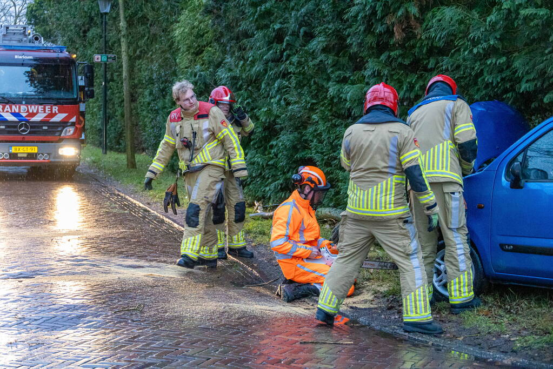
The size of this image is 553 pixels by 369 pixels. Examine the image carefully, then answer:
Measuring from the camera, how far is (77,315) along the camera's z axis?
566 cm

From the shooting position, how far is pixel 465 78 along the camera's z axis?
25.8 feet

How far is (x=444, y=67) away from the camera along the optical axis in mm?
7945

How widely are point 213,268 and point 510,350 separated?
373 cm

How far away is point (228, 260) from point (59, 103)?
9.73 m

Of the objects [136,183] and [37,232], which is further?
[136,183]

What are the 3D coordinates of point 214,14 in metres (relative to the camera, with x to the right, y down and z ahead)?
(-1.29, -3.53, 14.25)

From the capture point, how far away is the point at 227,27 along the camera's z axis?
13.7m

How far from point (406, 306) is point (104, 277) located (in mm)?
3257

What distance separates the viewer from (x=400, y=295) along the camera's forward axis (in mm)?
6359

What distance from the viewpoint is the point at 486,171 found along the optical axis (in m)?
5.98

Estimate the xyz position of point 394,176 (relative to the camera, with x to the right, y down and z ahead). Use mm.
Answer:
(908, -63, 5289)

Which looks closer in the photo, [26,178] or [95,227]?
[95,227]

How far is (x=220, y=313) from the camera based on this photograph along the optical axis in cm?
583

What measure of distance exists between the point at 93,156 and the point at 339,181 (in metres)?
17.8

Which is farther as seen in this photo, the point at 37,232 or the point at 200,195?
the point at 37,232

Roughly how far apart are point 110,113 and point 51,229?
20123 mm

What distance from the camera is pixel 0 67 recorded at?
16.2m

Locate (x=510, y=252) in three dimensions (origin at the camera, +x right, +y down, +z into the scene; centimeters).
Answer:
(194, 57, 570)

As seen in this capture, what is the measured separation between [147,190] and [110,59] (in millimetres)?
6012

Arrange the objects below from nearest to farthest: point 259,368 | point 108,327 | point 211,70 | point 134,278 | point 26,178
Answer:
1. point 259,368
2. point 108,327
3. point 134,278
4. point 211,70
5. point 26,178

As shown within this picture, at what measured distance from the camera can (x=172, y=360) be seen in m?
4.59

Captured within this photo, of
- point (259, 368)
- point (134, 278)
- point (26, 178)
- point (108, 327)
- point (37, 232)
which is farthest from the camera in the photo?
point (26, 178)
